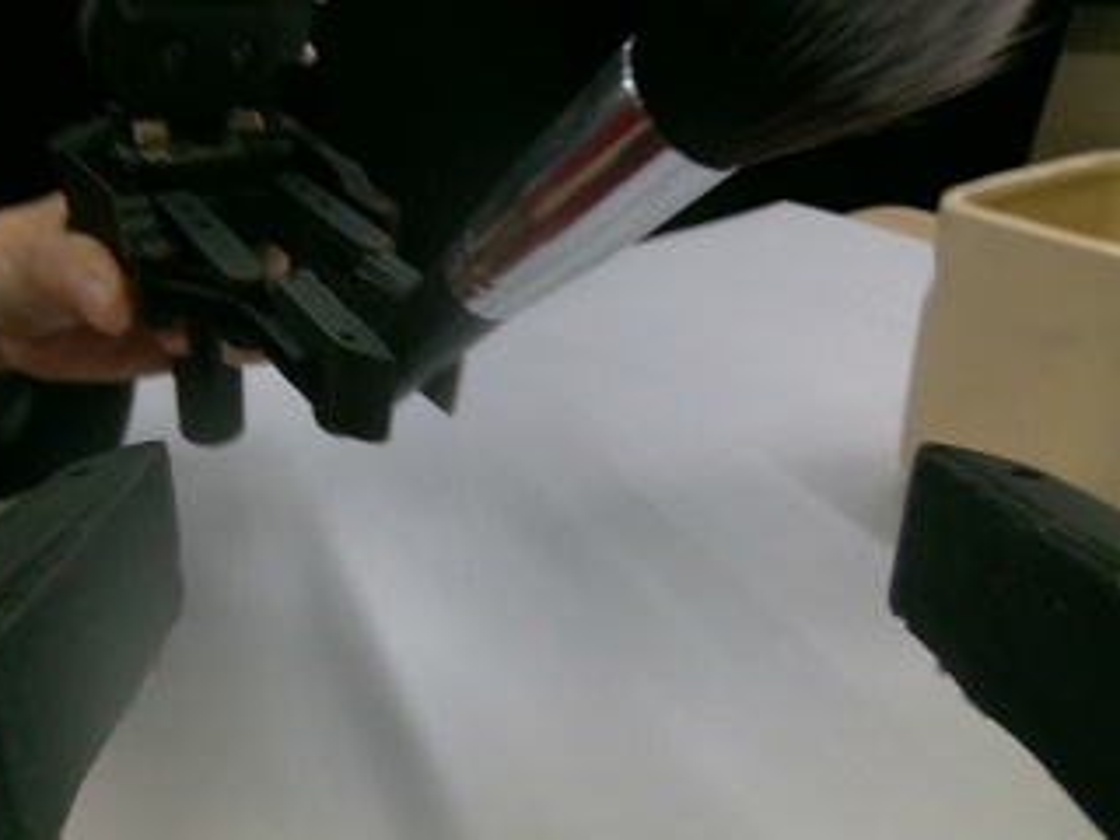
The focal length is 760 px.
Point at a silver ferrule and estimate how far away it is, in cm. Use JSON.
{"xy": [603, 183], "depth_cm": 10.1}
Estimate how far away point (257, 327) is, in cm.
17.1
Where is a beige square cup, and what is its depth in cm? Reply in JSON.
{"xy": [1062, 351], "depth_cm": 20.6}
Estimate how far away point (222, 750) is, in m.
0.230
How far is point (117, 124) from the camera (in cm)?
21.2
